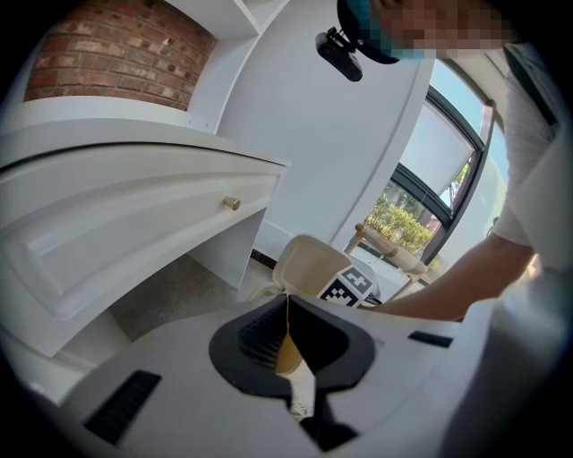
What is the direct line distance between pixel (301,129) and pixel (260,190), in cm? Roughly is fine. approximately 60cm
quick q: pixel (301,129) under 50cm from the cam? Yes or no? no
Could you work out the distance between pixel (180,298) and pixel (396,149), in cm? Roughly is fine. approximately 147cm
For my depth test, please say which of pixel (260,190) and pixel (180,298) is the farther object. pixel (180,298)
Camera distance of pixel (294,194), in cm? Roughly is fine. approximately 82cm
